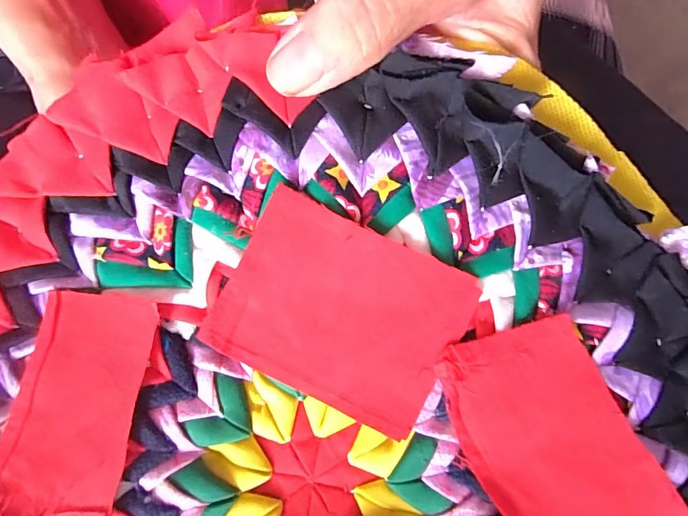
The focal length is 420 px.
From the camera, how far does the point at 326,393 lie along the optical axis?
0.130m

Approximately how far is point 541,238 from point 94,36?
24.0 cm

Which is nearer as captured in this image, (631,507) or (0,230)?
(631,507)

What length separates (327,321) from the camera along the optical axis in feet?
0.429

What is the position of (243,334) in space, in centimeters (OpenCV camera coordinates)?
(-3.2, 2.4, 13.2)

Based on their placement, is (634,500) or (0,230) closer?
(634,500)

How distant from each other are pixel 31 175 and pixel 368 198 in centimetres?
11.8

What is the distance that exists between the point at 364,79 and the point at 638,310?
11.4cm

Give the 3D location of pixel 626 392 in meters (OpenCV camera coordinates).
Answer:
(0.088, 0.042, 0.130)

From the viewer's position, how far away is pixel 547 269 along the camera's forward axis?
0.136 m

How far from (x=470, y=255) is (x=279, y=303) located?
0.207 feet

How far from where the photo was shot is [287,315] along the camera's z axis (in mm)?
132

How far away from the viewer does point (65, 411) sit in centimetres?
13.1

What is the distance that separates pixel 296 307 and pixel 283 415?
0.035m

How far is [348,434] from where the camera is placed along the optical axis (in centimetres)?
13.5

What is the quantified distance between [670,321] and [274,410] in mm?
128

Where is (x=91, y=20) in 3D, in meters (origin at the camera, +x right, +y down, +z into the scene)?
(-0.135, -0.127, 0.225)

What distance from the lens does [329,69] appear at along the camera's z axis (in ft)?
0.409

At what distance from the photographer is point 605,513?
0.122m

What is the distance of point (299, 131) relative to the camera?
0.134 metres
